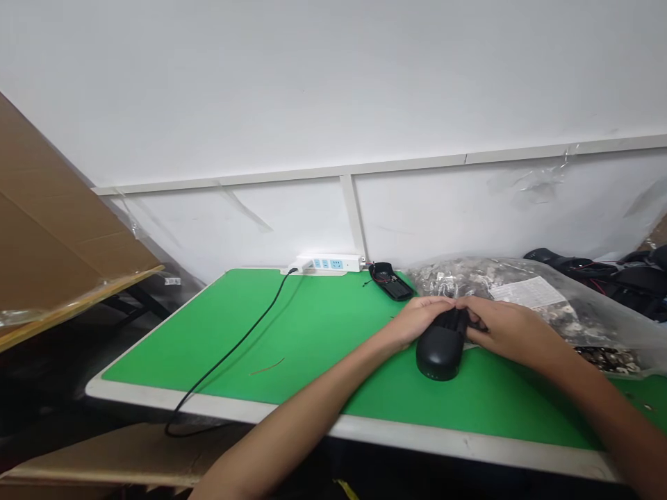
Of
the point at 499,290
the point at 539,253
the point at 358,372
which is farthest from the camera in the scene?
the point at 539,253

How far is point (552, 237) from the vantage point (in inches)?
16.77

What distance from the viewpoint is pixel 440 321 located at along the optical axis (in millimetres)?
321

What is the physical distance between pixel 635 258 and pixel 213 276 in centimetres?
112.2

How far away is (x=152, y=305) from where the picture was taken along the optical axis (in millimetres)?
1024

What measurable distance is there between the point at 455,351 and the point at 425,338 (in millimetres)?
43

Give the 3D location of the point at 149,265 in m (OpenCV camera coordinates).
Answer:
(-0.570, 0.063, 0.784)

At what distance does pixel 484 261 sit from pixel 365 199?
1.001 feet

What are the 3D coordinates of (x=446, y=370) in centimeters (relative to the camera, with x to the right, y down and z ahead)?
(14.9, 21.0, 26.9)

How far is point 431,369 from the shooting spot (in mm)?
277

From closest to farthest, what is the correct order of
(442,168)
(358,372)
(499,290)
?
1. (358,372)
2. (499,290)
3. (442,168)

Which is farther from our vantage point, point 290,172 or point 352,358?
point 290,172

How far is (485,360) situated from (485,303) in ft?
0.447

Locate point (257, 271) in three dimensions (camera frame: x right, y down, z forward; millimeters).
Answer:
(-215, 82, 676)

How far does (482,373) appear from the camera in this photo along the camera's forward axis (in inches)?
11.60

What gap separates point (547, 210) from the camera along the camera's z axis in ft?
1.285

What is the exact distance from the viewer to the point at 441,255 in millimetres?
529

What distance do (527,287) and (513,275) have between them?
0.036 metres

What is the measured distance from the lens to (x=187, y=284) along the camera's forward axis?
98.4cm

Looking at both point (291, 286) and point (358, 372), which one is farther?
point (291, 286)

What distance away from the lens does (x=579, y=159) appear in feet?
0.998

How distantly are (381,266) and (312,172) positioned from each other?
0.314 m

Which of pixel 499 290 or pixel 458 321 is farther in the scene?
pixel 499 290
